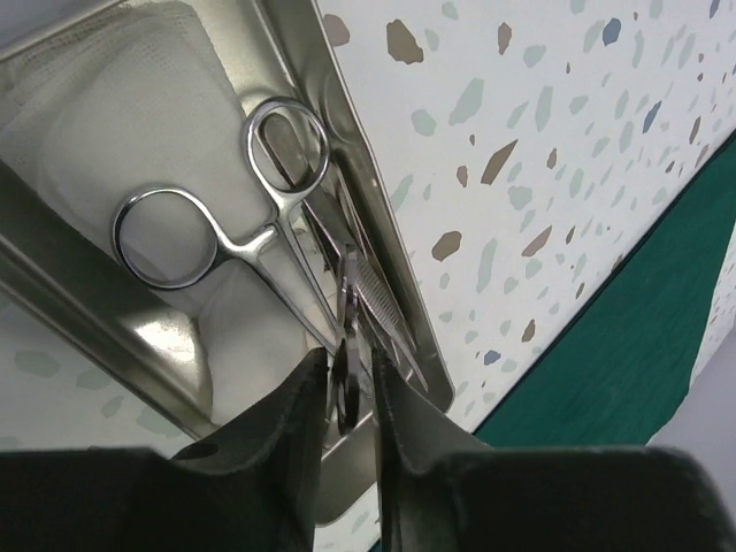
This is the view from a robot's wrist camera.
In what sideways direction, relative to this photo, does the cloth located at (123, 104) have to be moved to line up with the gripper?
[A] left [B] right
B
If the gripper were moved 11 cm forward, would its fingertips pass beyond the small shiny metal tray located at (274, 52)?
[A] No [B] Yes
B
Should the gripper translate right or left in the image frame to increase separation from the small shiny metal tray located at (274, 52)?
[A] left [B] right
B
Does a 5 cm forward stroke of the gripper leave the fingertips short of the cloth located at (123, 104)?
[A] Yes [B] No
B
